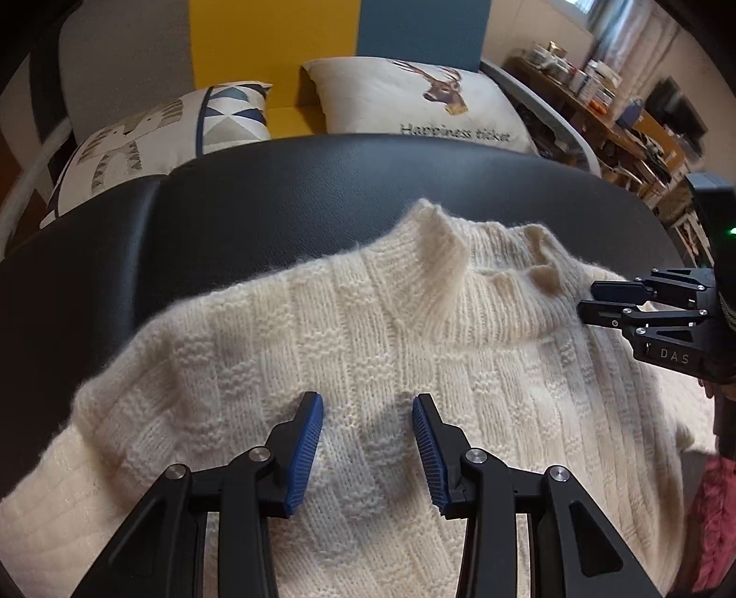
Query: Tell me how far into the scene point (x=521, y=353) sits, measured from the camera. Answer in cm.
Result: 14.1 cm
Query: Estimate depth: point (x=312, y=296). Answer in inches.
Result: 5.2 in
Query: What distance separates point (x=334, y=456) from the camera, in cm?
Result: 10.5 cm
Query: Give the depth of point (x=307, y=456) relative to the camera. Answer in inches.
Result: 3.3 in
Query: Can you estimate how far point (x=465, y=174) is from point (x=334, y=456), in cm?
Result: 23.2 cm
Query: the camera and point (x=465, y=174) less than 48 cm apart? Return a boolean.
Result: true
